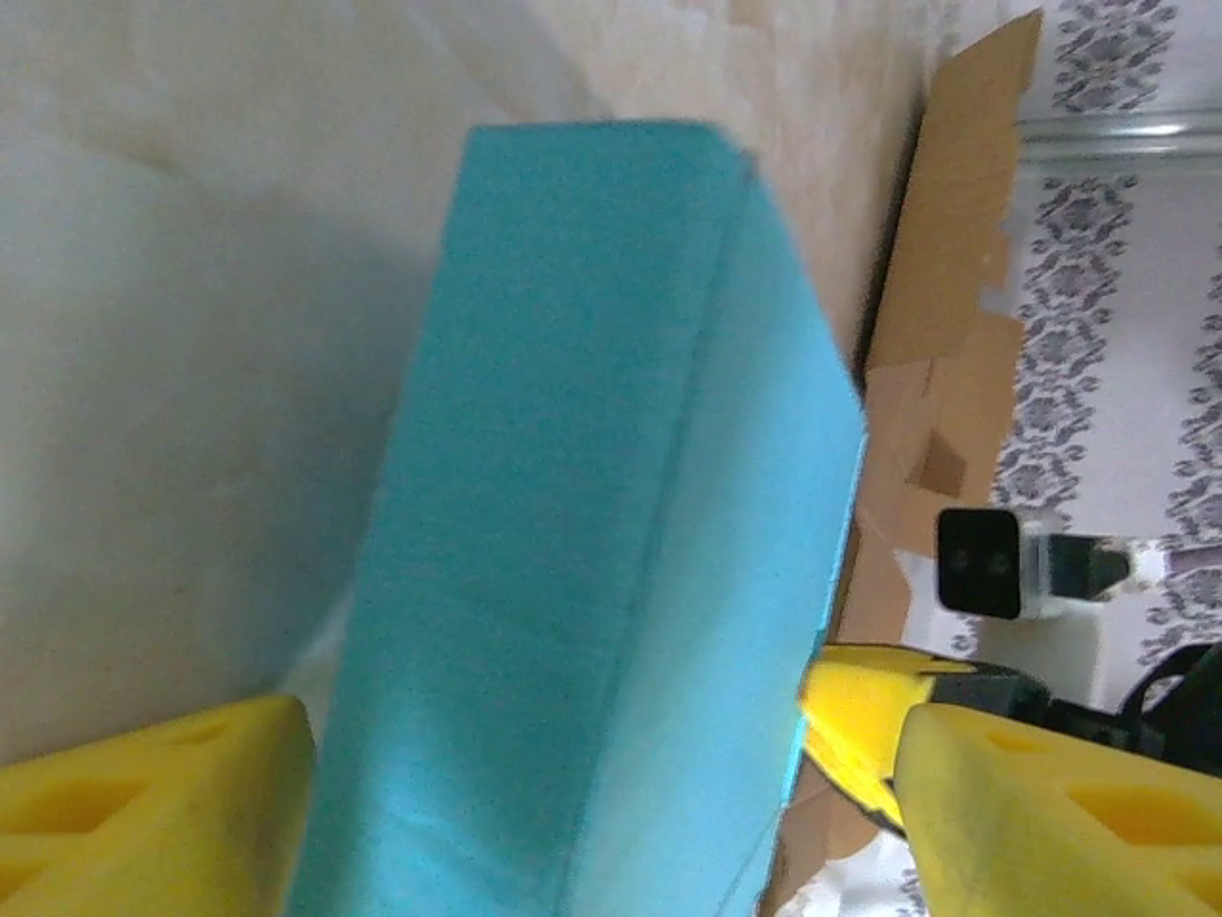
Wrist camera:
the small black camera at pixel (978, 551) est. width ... 3.3 centimeters
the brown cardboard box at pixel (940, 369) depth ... 53.2 centimeters
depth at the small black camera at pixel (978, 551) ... 28.7 centimeters
